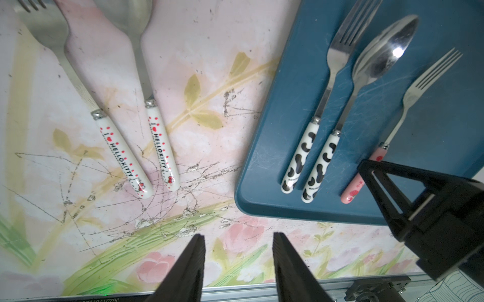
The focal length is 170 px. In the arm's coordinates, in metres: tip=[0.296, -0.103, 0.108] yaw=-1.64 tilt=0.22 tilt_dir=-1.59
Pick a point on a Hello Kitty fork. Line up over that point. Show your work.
Hello Kitty fork: pixel (122, 156)
Going straight down, the gripper lands at: (219, 157)
Offset right in the image ≈ -0.084 m
Offset up in the image ≈ 0.017 m
Image right, in the arm's axes = (cos(yaw), sin(yaw)) = (cos(-1.64), sin(-1.64)) = (-0.069, -0.998)
Image up, in the arm's axes = (-sin(yaw), cos(yaw)) = (0.998, -0.069)
Move = offset right · image right + offset up · image up = -0.084 · (-0.069, -0.998) + 0.017 · (0.998, -0.069) = (0.023, 0.083) m
New position = tip + move = (0.296, -0.103) + (0.023, 0.083) = (0.319, -0.020) m
Length of the move = √(0.023² + 0.083²) = 0.086 m
Lined up already (within 0.02 m)? 0.086 ≥ 0.02, so no
